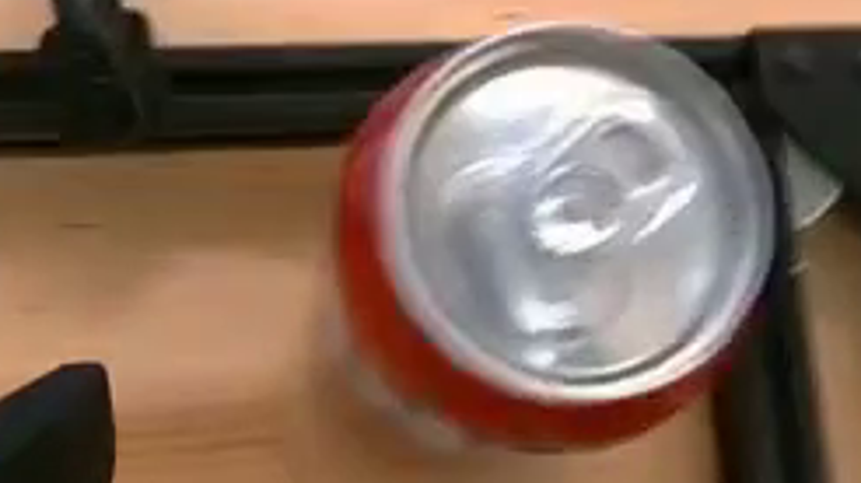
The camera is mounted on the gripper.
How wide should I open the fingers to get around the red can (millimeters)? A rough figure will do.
88 mm
